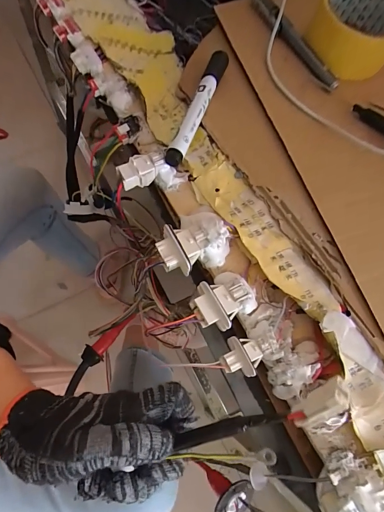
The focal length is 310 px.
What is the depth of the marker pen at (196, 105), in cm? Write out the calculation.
Opposite edges: (224, 51), (169, 166)
Real span across the view ≈ 11.7 cm
Span in pixels = sqrt((224 - 169)^2 + (166 - 51)^2) = 127 px
Depth = focal length * real span / span in pixels = 310 * 11.7 / 127 = 28.6 cm
